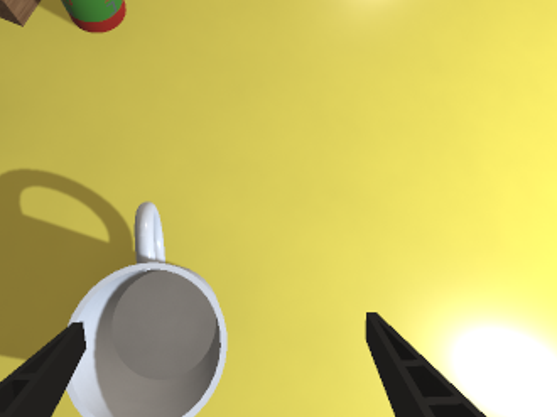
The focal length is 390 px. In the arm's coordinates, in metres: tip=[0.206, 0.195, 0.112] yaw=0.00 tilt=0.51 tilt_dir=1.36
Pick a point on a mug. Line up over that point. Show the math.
Mug: pixel (147, 343)
Going straight down, the gripper lands at: (220, 312)
Gap right in the picture: about -0.044 m
Gap up in the picture: about -0.025 m
Picture right, in the arm's axes = (cos(yaw), sin(yaw)) = (cos(0.00), sin(0.00)) = (1.000, 0.000)
Picture up, in the arm's axes = (-sin(yaw), cos(yaw)) = (0.000, 1.000)
Move = gap right * picture right + gap up * picture up = -0.044 * (1.000, 0.000) + (-0.025) * (0.000, 1.000) = (-0.044, -0.025) m
New position = tip + move = (0.206, 0.195) + (-0.044, -0.025) = (0.162, 0.170) m
Length of the move = sqrt((-0.044)^2 + (-0.025)^2) = 0.051 m
Lined up before moving (within 0.02 m)? 0.051 >= 0.02, so no
